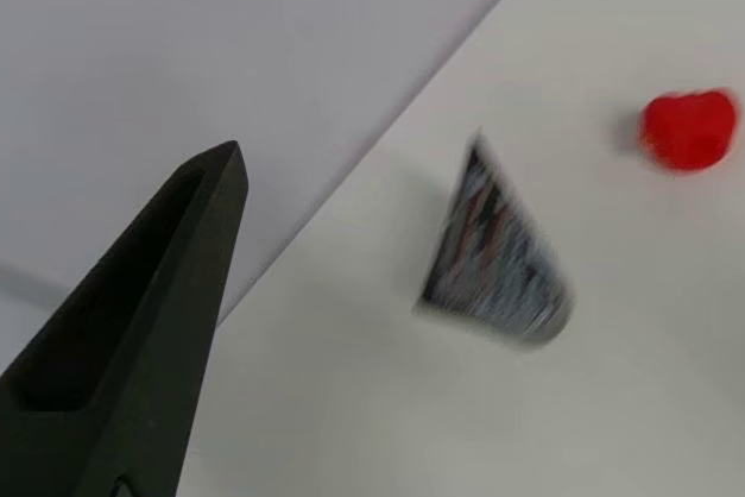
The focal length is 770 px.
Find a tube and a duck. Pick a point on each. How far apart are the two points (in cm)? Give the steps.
Tube: pixel (496, 255), depth ≈ 33.0 cm
Duck: pixel (690, 129), depth ≈ 39.9 cm
Difference across the image ≈ 12.0 cm
Depth difference = 39.9 - 33.0 = 6.9 cm
Distance = √(difference across the image² + depth difference²) = √(12.0² + 6.9²) = 13.8 cm
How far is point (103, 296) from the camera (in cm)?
9.1
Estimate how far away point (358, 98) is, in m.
0.491
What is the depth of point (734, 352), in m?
0.380
